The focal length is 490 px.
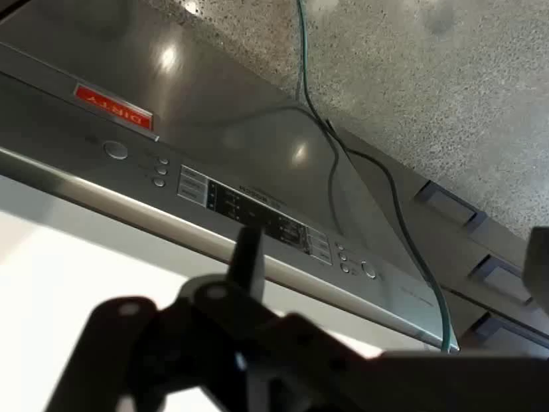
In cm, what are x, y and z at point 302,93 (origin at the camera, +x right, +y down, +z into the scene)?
(7.2, -28.8, 123.6)

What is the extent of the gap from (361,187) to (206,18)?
55.0 centimetres

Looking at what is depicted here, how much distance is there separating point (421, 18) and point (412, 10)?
0.101 ft

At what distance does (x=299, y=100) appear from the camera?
1242 mm

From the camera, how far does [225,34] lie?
3.725 feet

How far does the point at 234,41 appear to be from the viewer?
114.5 cm

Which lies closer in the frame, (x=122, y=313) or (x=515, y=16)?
(x=122, y=313)

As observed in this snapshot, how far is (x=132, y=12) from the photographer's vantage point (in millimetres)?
921

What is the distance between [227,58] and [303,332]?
106.4 cm

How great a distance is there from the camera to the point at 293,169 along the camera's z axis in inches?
28.89

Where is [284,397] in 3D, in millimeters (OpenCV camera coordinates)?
(2, 40, 101)

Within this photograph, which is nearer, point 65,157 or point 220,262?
point 65,157

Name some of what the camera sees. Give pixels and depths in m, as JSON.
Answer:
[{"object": "red DIRTY label", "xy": [113, 107], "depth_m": 0.505}, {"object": "control strip", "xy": [184, 211], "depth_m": 0.428}, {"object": "round button", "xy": [116, 150], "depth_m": 0.435}]

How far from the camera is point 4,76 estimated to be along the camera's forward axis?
432 millimetres

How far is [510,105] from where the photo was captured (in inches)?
52.47

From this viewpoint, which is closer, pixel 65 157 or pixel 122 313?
pixel 122 313

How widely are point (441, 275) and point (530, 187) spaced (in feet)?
3.095

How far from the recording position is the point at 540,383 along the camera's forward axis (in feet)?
0.283
